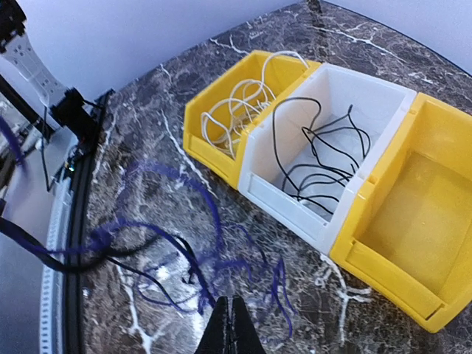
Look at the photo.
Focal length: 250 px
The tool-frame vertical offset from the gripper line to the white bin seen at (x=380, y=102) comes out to 2.3 inches up.
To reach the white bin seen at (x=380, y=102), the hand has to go right.
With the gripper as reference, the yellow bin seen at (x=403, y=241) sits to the right.
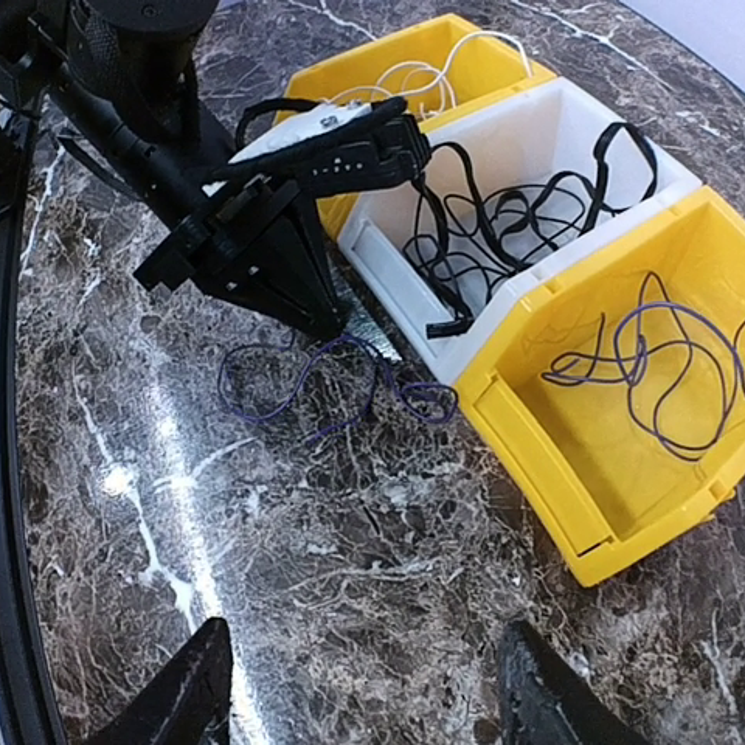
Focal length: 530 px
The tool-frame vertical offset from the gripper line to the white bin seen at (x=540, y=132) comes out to 3.8 inches up.
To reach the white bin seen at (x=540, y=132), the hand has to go right.
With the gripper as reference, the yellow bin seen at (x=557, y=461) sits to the right.
